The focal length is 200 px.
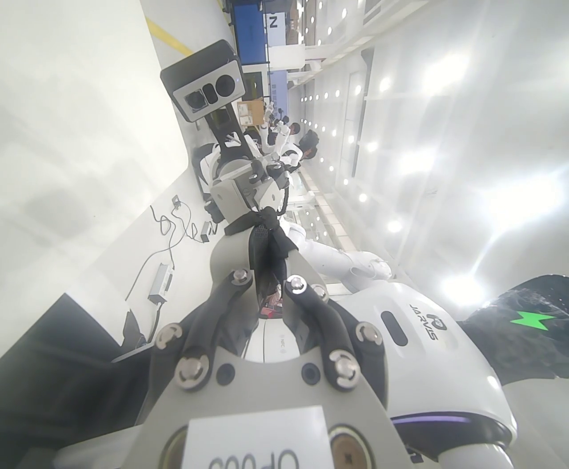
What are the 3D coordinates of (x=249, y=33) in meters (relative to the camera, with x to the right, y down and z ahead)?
(-0.562, -4.658, 4.616)

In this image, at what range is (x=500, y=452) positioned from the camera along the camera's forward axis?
299mm

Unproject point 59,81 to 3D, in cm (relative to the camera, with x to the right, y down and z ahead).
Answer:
(-28.0, -19.9, 25.9)

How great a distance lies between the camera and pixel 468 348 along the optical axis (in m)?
0.362

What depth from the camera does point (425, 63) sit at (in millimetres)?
4099

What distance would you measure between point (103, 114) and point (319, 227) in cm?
678.2

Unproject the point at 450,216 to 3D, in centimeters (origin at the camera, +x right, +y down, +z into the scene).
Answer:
(356.0, -33.3, 399.2)

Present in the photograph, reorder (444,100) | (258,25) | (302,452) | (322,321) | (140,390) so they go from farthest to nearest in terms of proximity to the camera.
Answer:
(258,25), (444,100), (140,390), (322,321), (302,452)

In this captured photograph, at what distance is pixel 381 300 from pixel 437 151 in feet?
16.876

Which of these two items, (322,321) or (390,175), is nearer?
(322,321)

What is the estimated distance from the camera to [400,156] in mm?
4891

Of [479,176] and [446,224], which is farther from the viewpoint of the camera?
[446,224]

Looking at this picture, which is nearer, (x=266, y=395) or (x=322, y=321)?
(x=266, y=395)

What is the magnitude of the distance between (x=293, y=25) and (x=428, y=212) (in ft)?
18.571

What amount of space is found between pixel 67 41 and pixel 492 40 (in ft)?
17.891

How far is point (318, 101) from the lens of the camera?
294.18 inches

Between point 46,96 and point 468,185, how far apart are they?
203.97 inches

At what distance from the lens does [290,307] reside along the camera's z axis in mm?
88

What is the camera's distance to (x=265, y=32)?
4670 mm

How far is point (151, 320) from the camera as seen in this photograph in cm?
140.0

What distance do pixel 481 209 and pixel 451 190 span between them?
613 mm

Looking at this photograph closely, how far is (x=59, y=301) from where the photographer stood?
20.81 inches

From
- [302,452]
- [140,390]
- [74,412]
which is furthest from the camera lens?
[140,390]
